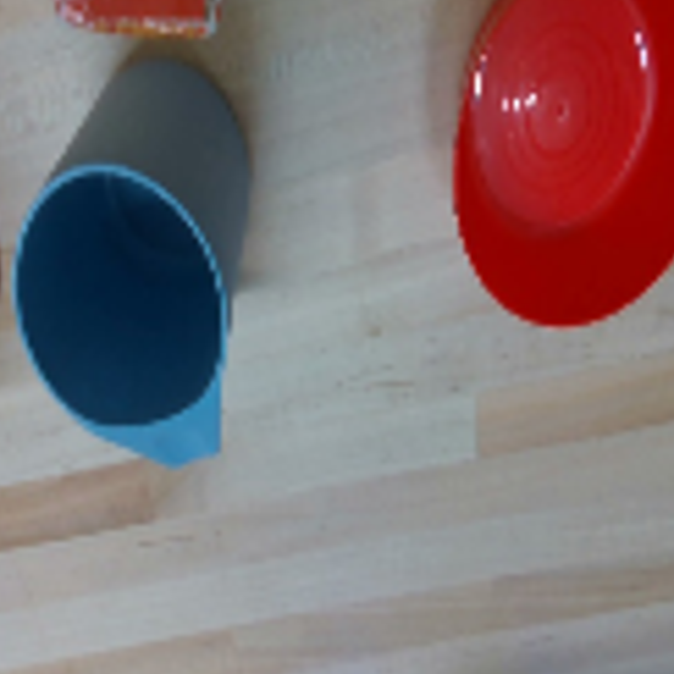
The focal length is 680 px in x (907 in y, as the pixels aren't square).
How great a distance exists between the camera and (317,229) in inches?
13.81

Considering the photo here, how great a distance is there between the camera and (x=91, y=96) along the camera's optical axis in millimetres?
326

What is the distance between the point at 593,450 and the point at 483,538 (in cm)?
7.7

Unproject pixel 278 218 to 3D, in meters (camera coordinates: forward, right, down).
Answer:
(0.349, -0.030, -0.046)

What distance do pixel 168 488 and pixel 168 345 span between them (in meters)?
0.12

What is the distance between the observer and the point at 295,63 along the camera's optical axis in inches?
12.66

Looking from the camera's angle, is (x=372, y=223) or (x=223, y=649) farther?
(x=223, y=649)

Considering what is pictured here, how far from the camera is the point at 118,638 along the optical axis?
17.74 inches

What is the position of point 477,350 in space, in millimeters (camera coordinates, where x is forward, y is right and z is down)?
(377, 78, 6)

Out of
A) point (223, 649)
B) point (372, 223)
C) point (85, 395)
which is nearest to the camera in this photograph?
point (85, 395)

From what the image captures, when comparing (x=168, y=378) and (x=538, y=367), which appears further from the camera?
(x=538, y=367)

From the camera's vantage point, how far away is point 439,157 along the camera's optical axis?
33.8 cm

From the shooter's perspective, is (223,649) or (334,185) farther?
(223,649)

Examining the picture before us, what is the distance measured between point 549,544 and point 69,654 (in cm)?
31.7

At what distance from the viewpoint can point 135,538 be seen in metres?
0.42

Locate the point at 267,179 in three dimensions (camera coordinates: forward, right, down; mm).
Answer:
(341, -35, -59)

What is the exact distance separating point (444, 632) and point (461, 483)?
91 mm

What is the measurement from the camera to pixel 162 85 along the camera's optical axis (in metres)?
0.29

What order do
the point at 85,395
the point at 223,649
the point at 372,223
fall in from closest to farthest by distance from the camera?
the point at 85,395, the point at 372,223, the point at 223,649

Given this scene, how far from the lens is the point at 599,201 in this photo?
0.34 m

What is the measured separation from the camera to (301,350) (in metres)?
0.38

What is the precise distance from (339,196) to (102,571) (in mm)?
237

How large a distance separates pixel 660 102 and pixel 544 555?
0.699 ft
